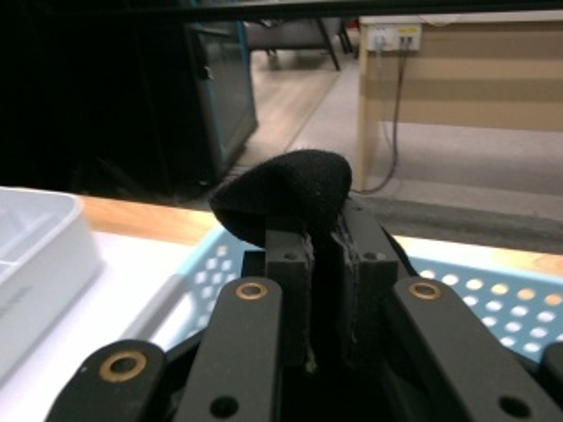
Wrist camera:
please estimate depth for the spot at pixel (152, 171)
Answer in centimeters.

154 cm

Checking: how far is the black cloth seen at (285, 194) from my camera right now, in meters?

0.09 m

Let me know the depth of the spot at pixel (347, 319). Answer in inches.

3 in

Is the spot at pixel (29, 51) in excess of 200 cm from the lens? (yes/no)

no

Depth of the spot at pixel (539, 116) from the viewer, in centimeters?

126 cm

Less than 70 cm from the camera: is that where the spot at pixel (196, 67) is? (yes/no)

no

